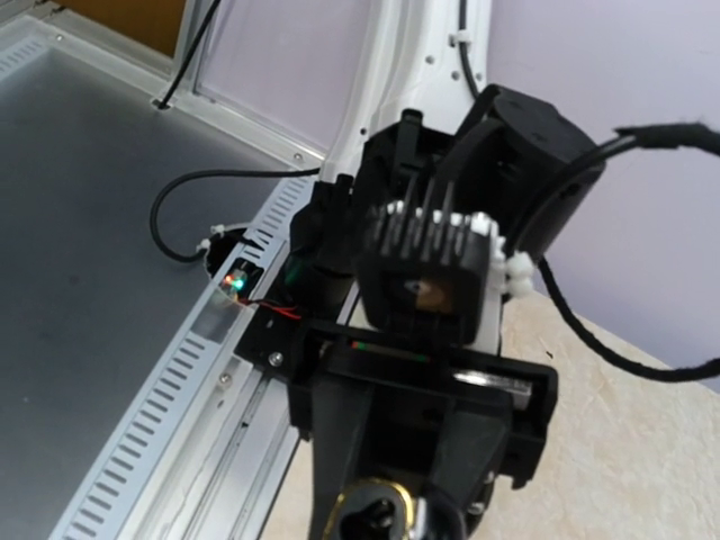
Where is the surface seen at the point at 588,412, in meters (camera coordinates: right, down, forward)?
(0.257, 0.155, 0.593)

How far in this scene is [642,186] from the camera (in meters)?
0.605

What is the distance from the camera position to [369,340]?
21.5 cm

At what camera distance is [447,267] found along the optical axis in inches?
5.44

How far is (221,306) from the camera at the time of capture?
19.78 inches

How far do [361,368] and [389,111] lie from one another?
7.57 inches

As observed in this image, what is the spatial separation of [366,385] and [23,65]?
62.2cm

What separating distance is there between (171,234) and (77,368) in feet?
0.541

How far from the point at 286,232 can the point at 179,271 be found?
0.127m

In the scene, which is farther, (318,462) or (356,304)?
(356,304)

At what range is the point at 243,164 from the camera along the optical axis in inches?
24.66

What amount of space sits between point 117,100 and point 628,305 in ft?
2.261

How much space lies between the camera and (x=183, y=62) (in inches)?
24.08

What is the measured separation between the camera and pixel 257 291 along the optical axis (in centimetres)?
53.1

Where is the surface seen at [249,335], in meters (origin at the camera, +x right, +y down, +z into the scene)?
(-0.091, 0.057, 0.491)

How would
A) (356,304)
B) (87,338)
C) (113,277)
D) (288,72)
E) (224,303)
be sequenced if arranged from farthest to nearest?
(288,72)
(356,304)
(224,303)
(113,277)
(87,338)

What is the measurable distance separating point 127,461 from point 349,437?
0.275 metres

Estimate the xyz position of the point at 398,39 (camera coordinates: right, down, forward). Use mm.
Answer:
(30, -158, 378)

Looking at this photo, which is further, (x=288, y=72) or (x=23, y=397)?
(x=288, y=72)

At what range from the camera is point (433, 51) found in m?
0.328

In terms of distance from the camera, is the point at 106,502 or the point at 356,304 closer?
the point at 106,502

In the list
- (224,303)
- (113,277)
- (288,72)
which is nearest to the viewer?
(113,277)

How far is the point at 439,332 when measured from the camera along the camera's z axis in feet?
0.549
